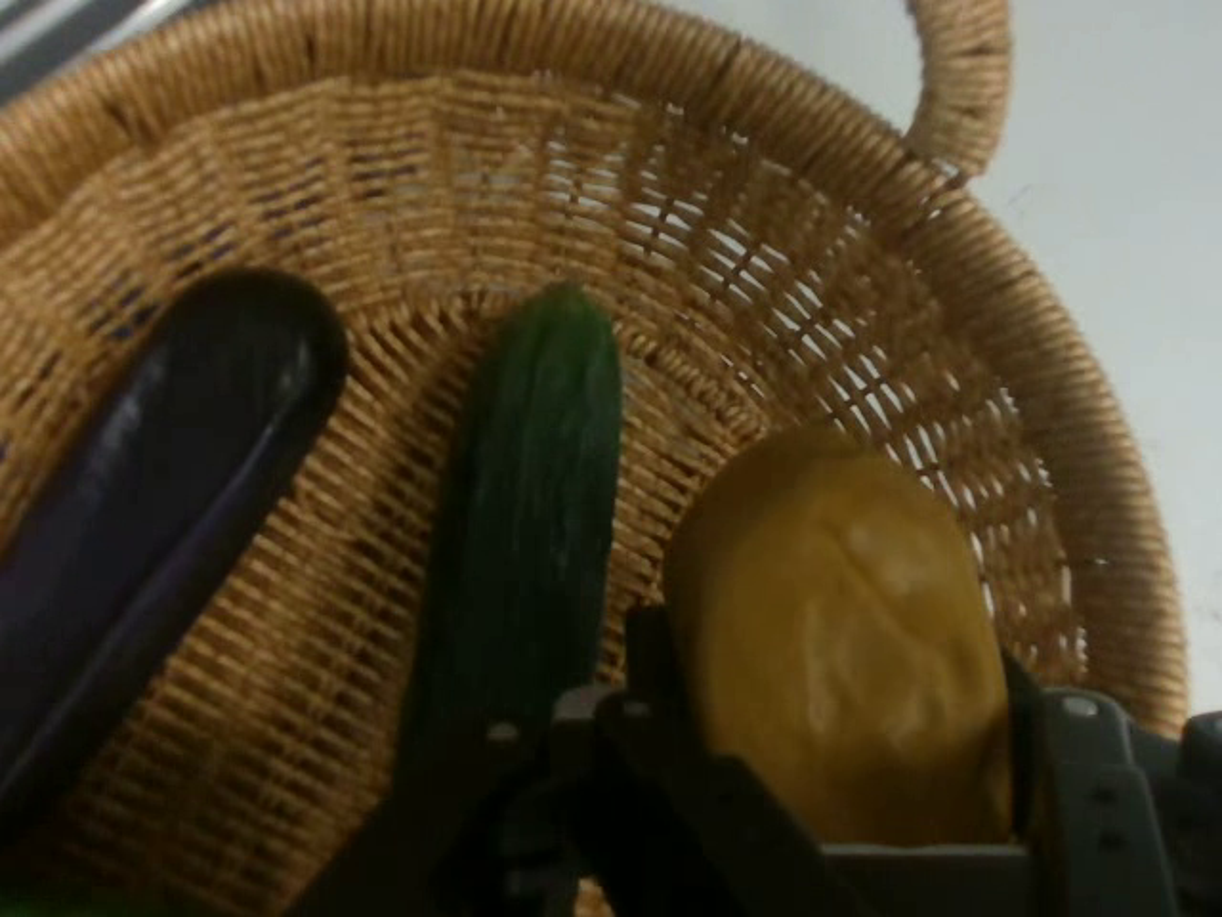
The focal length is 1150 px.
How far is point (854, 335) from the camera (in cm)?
28.0
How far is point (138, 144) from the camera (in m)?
0.253
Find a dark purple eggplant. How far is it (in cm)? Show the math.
Pixel: (167, 486)
Opposite edges: (44, 488), (206, 600)
Span in pixels = √((206 - 44)² + (600 - 488)²) = 197 px
Real span ≈ 4.0 cm
Distance from the camera = focal length × real span / span in pixels = 1150 × 4.0 / 197 = 23.4 cm
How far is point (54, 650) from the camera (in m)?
0.235
